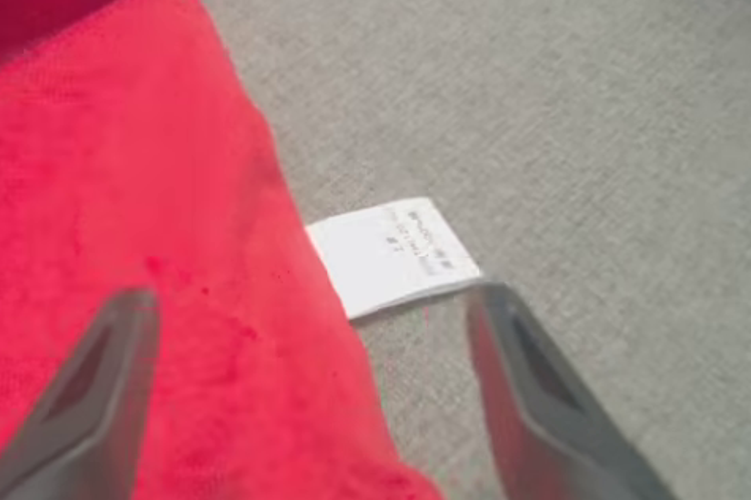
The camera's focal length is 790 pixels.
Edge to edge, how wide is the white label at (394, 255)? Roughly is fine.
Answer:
Approx. 0.03 m
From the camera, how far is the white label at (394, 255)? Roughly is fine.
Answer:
Approx. 0.17 m
